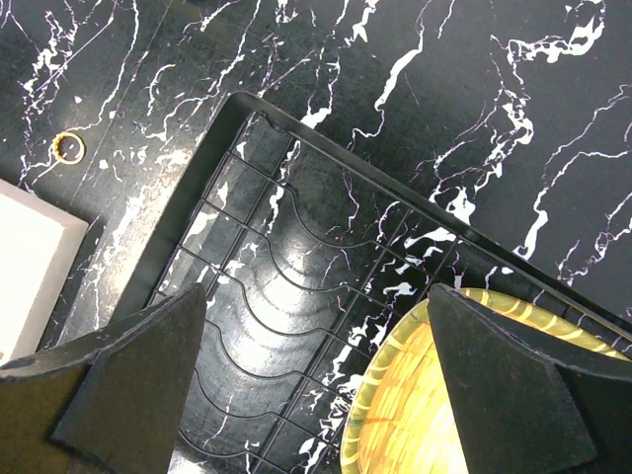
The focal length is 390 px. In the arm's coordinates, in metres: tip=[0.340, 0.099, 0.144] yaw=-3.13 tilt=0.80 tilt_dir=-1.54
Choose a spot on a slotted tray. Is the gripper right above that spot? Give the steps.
Slotted tray: pixel (312, 251)
Going straight down, the gripper lands at: (322, 254)
Offset right in the picture ≈ -0.007 m
Offset up in the picture ≈ 0.002 m
Picture right, in the arm's axes = (cos(yaw), sin(yaw)) = (cos(-3.13), sin(-3.13)) = (-1.000, -0.012)
Picture up, in the arm's axes = (-sin(yaw), cos(yaw)) = (0.012, -1.000)
Move = offset right × picture right + offset up × picture up = -0.007 × (-1.000, -0.012) + 0.002 × (0.012, -1.000) = (0.007, -0.002) m
Target = tip + move = (0.340, 0.099) + (0.007, -0.002) = (0.347, 0.097) m
Length of the move = √(0.007² + (-0.002)²) = 0.007 m
Lined up (within 0.02 m)? 0.007 < 0.02, so yes
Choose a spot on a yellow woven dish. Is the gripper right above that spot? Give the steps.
Yellow woven dish: pixel (400, 430)
Going straight down, the gripper lands at: (322, 254)
Offset right in the picture ≈ 0.052 m
Offset up in the picture ≈ -0.116 m
Picture right, in the arm's axes = (cos(yaw), sin(yaw)) = (cos(-3.13), sin(-3.13)) = (-1.000, -0.012)
Picture up, in the arm's axes = (-sin(yaw), cos(yaw)) = (0.012, -1.000)
Move = offset right × picture right + offset up × picture up = 0.052 × (-1.000, -0.012) + (-0.116) × (0.012, -1.000) = (-0.053, 0.115) m
Target = tip + move = (0.340, 0.099) + (-0.053, 0.115) = (0.287, 0.214) m
Length of the move = √((-0.053)² + 0.115²) = 0.127 m
Lined up (within 0.02 m)? 0.127 ≥ 0.02, so no
